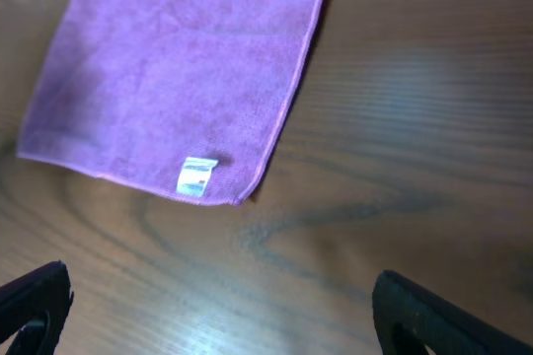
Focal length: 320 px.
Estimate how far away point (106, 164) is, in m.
0.26
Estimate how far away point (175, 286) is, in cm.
21.4
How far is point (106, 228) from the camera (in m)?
0.25
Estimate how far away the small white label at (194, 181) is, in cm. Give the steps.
Actual size ≈ 2.6 cm
Endpoints: (190, 194), (202, 159)
Size in the image = √((202 - 190)² + (194 - 159)²) = 37 px
Distance from the camera = focal length · actual size / size in the image = 320 · 2.6 / 37 = 22.5 cm
